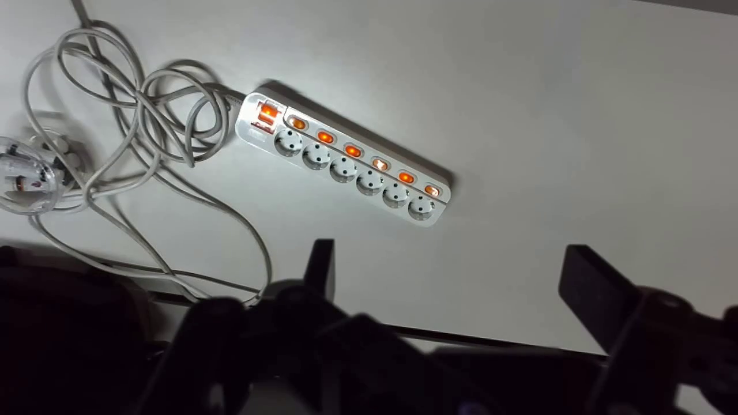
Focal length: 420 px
the switch located at column 380, row 165 depth - 596 mm
camera-to-pixel column 669, row 175 distance - 616 mm
d(pixel column 436, row 51, the switch located at column 380, row 165) - 167 mm
pixel column 132, row 360/pixel column 490, row 353 closer to camera - pixel column 490, row 353
pixel column 76, row 70 camera distance - 582 mm
